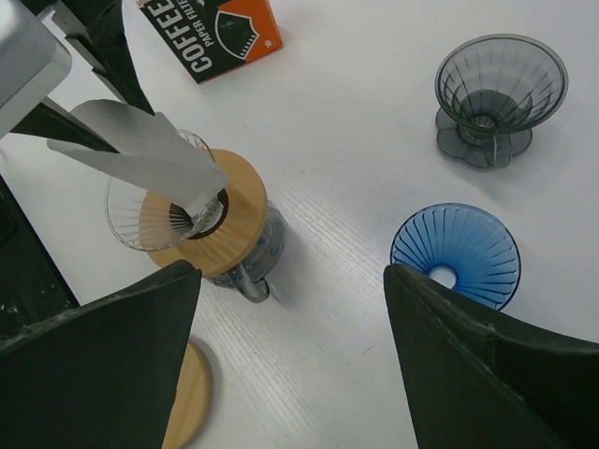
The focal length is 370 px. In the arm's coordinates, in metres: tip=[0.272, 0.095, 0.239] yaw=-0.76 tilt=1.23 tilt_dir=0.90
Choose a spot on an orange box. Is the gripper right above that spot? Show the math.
Orange box: at (211, 28)
Spot straight below the gripper: (351, 319)
Gap right in the picture ≈ -0.150 m
Gap up in the picture ≈ 0.340 m
Picture right, in the arm's axes = (cos(yaw), sin(yaw)) = (cos(-0.76), sin(-0.76)) = (0.725, -0.689)
Picture up, in the arm's axes = (-sin(yaw), cos(yaw)) = (0.689, 0.725)
Move = gap right · picture right + gap up · picture up = -0.150 · (0.725, -0.689) + 0.340 · (0.689, 0.725) = (0.126, 0.350) m
Target = tip + move = (0.272, 0.095) + (0.126, 0.350) = (0.398, 0.445) m
Length of the move = √(0.126² + 0.350²) = 0.372 m
Lined up (within 0.02 m)? 0.372 ≥ 0.02, so no
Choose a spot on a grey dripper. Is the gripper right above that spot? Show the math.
Grey dripper: at (499, 94)
Spot straight below the gripper: (351, 319)
Gap right in the picture ≈ 0.160 m
Gap up in the picture ≈ 0.214 m
Picture right, in the arm's axes = (cos(yaw), sin(yaw)) = (cos(-0.76), sin(-0.76)) = (0.725, -0.689)
Picture up, in the arm's axes = (-sin(yaw), cos(yaw)) = (0.689, 0.725)
Move = gap right · picture right + gap up · picture up = 0.160 · (0.725, -0.689) + 0.214 · (0.689, 0.725) = (0.263, 0.045) m
Target = tip + move = (0.272, 0.095) + (0.263, 0.045) = (0.535, 0.140) m
Length of the move = √(0.263² + 0.045²) = 0.267 m
Lined up (within 0.02 m)? 0.267 ≥ 0.02, so no
